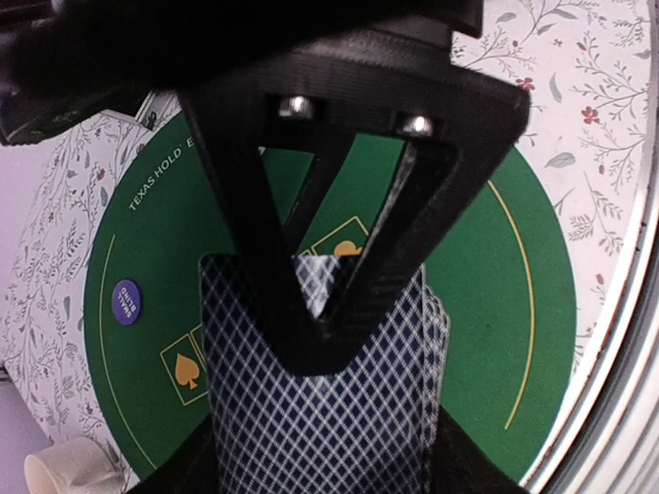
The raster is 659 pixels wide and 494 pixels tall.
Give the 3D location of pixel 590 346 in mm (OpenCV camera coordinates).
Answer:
(194, 76, 200)

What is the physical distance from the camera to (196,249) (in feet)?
1.00

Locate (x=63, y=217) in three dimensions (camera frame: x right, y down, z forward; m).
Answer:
(-0.362, -0.034, 0.388)

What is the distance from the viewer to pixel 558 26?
24.3cm

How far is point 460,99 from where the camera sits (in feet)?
0.17

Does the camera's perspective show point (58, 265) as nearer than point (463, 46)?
No

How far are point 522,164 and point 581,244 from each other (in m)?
0.08

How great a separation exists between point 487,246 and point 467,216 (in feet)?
0.09

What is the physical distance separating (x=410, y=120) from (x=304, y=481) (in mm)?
79

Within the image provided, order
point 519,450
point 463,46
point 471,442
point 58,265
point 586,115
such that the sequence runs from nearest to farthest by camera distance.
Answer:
point 471,442, point 519,450, point 586,115, point 463,46, point 58,265

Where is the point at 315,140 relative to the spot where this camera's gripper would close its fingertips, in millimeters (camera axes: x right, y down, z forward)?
(-6, -98, 62)

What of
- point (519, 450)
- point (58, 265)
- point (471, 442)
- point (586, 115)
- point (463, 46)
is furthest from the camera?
point (58, 265)

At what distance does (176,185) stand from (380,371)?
0.31 m

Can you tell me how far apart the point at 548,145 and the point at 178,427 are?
40.7 centimetres

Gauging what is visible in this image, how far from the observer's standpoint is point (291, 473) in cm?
6.8

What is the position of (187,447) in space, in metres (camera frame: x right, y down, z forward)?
(-0.031, 0.046, 0.065)

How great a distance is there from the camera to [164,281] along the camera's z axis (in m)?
0.31

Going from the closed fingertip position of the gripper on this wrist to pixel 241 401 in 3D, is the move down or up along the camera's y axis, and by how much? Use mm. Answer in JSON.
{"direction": "up", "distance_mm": 16}

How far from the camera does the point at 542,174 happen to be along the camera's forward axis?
0.23 meters

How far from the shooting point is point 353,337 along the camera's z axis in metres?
0.08

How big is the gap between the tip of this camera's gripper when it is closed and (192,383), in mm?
238

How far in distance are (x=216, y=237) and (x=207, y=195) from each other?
4.3 cm

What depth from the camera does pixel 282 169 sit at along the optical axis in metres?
0.29

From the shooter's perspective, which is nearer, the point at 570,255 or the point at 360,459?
the point at 360,459

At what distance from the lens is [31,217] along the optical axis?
421mm

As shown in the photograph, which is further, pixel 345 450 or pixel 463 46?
pixel 463 46

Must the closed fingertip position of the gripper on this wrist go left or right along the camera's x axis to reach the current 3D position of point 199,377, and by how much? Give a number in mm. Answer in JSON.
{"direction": "left", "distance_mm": 114}
